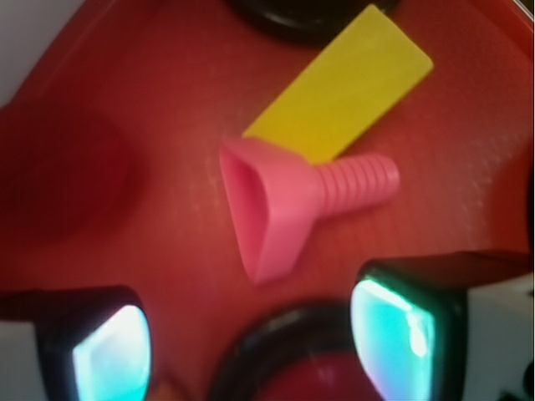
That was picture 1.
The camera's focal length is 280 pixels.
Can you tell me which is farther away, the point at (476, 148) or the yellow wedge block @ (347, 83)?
It's the point at (476, 148).

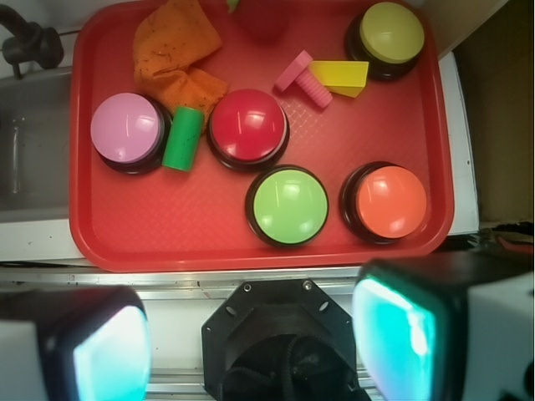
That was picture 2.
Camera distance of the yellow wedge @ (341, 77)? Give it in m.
Looks like 0.28m.

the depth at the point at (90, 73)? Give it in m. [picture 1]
Close to 0.11m.

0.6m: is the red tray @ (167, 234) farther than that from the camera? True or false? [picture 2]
False.

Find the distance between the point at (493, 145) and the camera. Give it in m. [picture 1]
I'd estimate 0.11m.

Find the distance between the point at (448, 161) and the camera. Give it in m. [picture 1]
Its depth is about 0.11m.

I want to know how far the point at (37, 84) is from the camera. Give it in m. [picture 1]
Approximately 0.10m.

